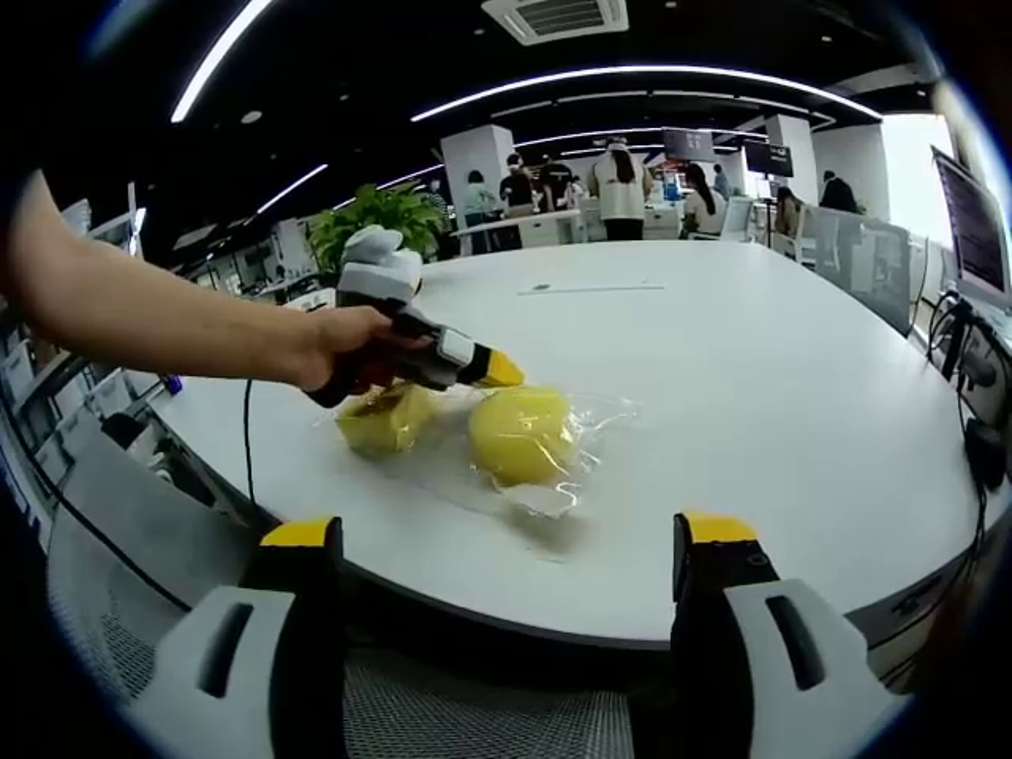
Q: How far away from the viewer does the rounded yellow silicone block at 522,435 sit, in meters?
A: The camera sees the rounded yellow silicone block at 522,435 at a depth of 0.221 m.
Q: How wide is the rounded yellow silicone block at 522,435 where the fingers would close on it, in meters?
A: The rounded yellow silicone block at 522,435 measures 0.071 m across.
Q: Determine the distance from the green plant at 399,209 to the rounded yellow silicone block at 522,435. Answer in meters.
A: The distance of the green plant at 399,209 from the rounded yellow silicone block at 522,435 is about 0.767 m.
